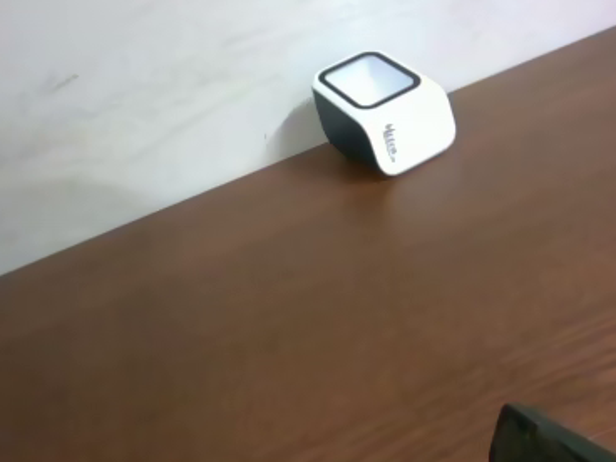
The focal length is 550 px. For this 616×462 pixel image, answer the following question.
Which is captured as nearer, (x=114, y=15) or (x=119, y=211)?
(x=114, y=15)

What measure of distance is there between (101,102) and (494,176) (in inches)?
15.50

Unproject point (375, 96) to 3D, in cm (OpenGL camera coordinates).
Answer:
(6.2, 12.8, -53.8)

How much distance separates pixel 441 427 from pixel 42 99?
0.489 meters

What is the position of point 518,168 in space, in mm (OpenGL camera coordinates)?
(175, 53, -494)

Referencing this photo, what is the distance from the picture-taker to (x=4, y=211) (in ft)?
1.872

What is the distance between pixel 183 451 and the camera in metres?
0.316

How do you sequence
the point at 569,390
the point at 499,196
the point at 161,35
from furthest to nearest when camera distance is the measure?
the point at 161,35
the point at 499,196
the point at 569,390

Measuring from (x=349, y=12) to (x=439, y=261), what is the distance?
1.074 ft

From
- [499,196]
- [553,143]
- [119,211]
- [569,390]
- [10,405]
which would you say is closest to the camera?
[569,390]

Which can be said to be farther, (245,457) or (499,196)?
(499,196)

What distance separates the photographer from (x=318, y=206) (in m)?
0.528

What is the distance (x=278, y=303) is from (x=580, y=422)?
21.0 cm

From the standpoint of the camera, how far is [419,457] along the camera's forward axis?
0.281m

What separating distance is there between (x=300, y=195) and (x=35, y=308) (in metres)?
0.290

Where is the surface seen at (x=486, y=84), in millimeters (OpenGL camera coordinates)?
(202, 169, -669)

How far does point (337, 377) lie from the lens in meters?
0.340

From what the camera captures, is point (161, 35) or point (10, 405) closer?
point (10, 405)

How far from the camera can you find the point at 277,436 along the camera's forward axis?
31.1cm

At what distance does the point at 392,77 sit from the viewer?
1.816 feet

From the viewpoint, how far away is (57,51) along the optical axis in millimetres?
526

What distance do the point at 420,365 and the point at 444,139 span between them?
0.276m

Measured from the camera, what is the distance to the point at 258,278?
452 millimetres
